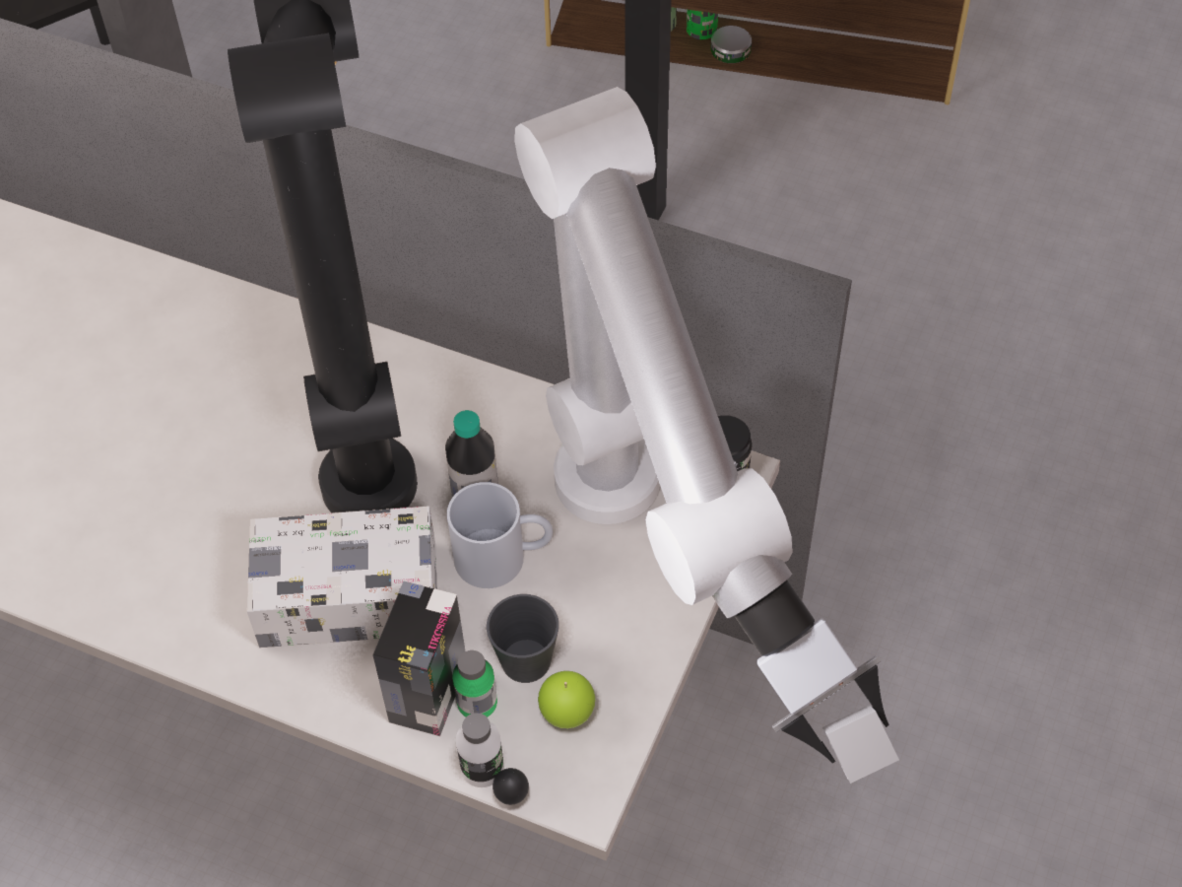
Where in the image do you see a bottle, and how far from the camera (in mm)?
[470,452], 2099 mm

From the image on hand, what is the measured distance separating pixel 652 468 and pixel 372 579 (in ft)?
1.220

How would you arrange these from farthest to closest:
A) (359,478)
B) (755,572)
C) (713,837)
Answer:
(713,837)
(359,478)
(755,572)

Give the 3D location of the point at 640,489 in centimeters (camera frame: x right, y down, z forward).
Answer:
(6.0, 5.5, 218.6)

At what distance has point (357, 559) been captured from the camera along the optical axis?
6.816 feet

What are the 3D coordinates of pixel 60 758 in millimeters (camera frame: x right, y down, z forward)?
(-858, 509, 2953)

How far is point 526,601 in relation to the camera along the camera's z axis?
205.6 centimetres

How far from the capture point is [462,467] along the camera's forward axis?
211.1 centimetres

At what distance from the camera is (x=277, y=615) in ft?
6.736

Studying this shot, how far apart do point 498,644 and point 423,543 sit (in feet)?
0.472

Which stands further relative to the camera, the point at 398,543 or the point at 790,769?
the point at 790,769

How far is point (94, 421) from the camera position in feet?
7.548

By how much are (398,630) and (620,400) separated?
36.0cm

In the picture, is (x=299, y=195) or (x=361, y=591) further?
(x=361, y=591)

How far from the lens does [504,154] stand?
12.149 feet

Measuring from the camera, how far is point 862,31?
12.015 ft

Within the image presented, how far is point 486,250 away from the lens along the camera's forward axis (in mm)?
2492

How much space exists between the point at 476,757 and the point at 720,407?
0.782 metres
